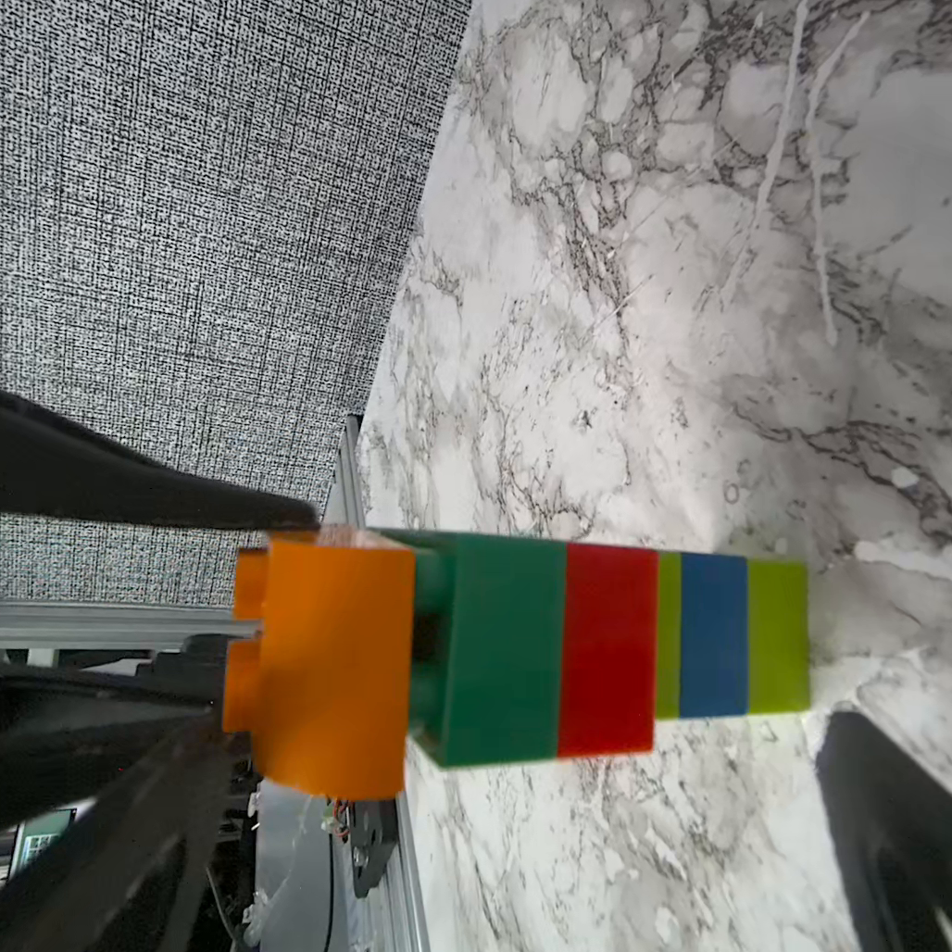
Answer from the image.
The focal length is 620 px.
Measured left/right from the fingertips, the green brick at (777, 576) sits 5.9 cm right.
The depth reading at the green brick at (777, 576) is 14.3 cm.
